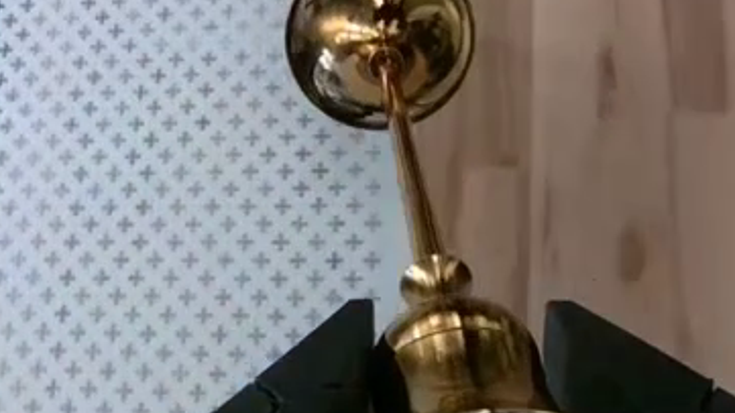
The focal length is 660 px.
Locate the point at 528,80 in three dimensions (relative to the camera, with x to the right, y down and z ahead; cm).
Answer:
(11.2, -8.8, 45.7)

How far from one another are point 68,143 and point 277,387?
0.277 meters

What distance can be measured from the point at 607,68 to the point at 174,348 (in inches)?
13.34

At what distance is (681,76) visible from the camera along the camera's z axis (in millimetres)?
442

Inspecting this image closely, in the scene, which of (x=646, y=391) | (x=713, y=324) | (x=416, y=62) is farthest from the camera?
(x=713, y=324)

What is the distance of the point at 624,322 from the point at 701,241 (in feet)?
0.242

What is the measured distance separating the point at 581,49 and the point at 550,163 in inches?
3.43

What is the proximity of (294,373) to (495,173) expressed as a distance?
37.8cm

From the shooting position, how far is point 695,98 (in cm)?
43.7

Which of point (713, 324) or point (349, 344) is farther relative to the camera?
point (713, 324)

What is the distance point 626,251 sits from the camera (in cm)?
41.6

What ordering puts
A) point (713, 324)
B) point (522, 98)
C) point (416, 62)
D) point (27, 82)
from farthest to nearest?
1. point (522, 98)
2. point (713, 324)
3. point (27, 82)
4. point (416, 62)

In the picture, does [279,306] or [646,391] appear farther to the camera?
[279,306]

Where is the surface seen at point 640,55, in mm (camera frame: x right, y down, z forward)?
(189, -104, 450)

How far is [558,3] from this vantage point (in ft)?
1.539

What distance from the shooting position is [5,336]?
294mm

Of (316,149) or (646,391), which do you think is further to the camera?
(316,149)

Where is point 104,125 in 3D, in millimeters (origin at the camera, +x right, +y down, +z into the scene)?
(-122, -38, 315)

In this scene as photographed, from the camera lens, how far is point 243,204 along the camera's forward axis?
29.5 centimetres

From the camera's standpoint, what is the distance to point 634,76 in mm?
447

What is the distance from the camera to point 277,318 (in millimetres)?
279

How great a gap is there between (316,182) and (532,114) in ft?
0.701

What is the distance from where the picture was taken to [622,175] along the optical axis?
0.430 metres
